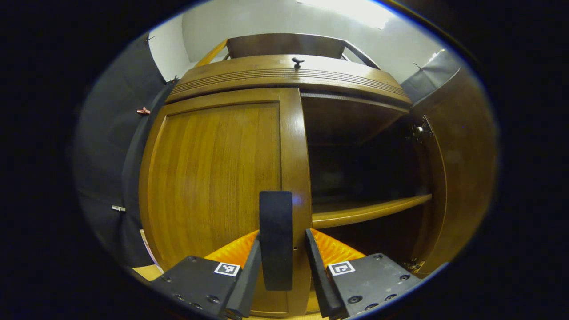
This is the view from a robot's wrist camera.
What's the spatial distance between the surface at column 187, row 147 and the surface at column 250, row 111? No need to be exact. -> About 110 millimetres
In the actual world, the surface at column 322, row 68 is how far from the surface at column 363, row 180? No need to be exact. -> About 446 millimetres
How much distance separates the camera from the surface at column 337, row 60? No need to be exact. -> About 244 millimetres
Which is closest to the camera between the surface at column 363, row 180 and the surface at column 391, row 197? -> The surface at column 391, row 197
Report the depth value at the surface at column 187, row 147. No need to be exact. -> About 171 millimetres
Are the camera and the surface at column 250, row 111 less than 300 millimetres apart? -> Yep
Straight-line distance, the surface at column 391, row 197 to the surface at column 299, row 130? No need to be exact. -> About 344 millimetres
